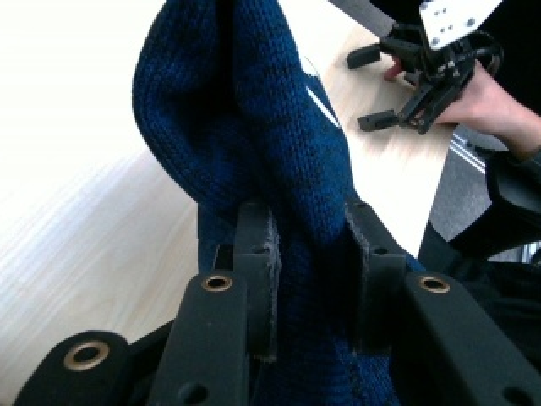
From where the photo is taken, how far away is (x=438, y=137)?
473 millimetres

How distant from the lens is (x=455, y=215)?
1.386 meters

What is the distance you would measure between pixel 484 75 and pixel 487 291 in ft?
0.910

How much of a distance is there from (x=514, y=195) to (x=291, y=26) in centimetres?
35.4

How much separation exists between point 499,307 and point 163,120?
0.498 meters

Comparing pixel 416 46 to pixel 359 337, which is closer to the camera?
pixel 359 337

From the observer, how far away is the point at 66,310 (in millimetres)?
267

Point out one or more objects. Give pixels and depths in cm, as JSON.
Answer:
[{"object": "sweater", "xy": [267, 151], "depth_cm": 9.0}]

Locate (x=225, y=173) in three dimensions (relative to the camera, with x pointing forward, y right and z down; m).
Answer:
(0.108, -0.013, -0.009)

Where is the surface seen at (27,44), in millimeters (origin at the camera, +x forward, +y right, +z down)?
(328, -218, -142)

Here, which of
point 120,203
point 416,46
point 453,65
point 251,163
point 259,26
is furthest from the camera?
point 416,46

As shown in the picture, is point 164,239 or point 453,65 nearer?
point 164,239

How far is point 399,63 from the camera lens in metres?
0.456

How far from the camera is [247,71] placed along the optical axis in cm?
8.5

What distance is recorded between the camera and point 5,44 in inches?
12.63

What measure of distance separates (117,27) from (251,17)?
350 mm

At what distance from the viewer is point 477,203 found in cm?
145.1

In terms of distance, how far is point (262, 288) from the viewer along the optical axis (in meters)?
0.078
